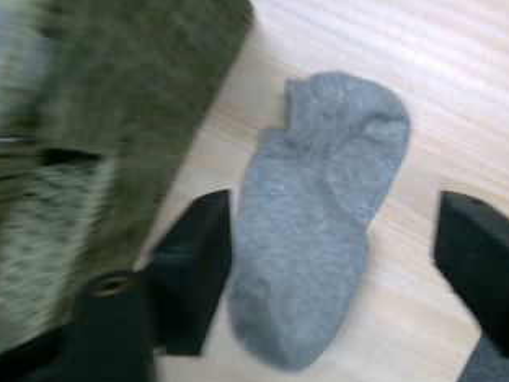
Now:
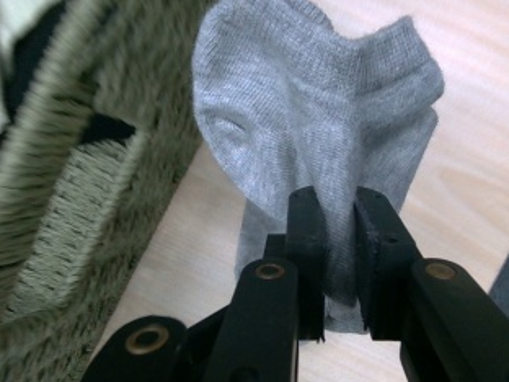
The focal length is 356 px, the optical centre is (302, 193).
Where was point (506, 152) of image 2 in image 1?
out of view
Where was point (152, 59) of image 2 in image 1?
[115, 81]
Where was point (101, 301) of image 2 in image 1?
hidden
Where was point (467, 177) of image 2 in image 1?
[471, 188]
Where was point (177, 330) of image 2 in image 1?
on the gripper
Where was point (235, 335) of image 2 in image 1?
on the gripper
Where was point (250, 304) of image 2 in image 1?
on the gripper
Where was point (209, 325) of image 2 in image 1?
on the gripper
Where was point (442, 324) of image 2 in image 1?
on the gripper
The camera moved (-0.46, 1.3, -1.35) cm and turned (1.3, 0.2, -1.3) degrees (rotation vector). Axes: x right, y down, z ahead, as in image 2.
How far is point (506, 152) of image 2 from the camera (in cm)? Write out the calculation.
In image 1: out of view, so can't triangulate
Depth: about 20.4 cm
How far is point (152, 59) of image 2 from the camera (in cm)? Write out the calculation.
In image 1: (115, 81)
Lens distortion: small
Corrected for the turn = (115, 81) rotated by (-1.3, -0.2, 1.3) degrees = (117, 85)
Shift in x = 117 - 152 = -35 px
Pixels from centre = 117 - 302 = -185 px
Depth = (focal length * move right - pixels from centre * move ahead) / shift = (356 * (-0.46) - (-185) * (-1.35)) / (-35) = (-163.76 - 249.75) / (-35) = -413.51 / (-35) = 11.8 cm
